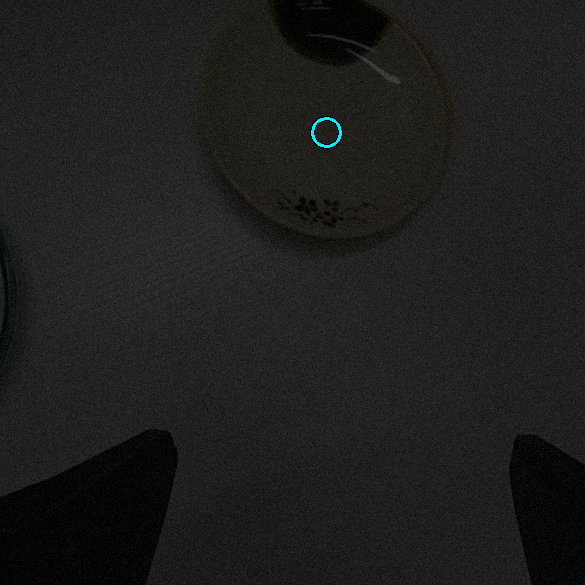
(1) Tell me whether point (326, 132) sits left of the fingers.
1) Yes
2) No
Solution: 1
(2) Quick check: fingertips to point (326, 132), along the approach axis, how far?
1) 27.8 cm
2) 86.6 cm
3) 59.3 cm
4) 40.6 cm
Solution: 1
